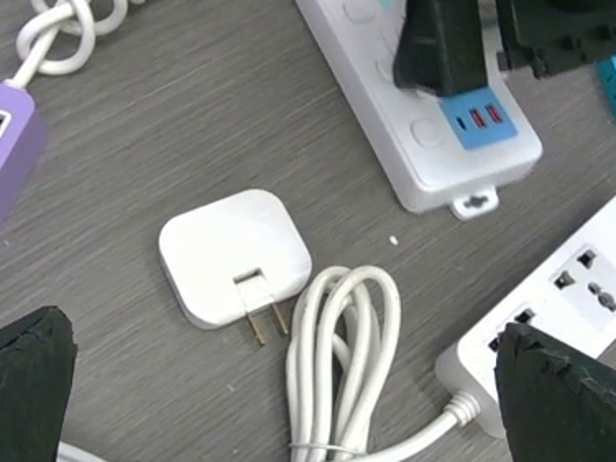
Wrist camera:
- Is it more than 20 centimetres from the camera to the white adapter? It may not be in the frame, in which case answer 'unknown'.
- Yep
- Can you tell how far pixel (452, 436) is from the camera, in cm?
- 33.2 centimetres
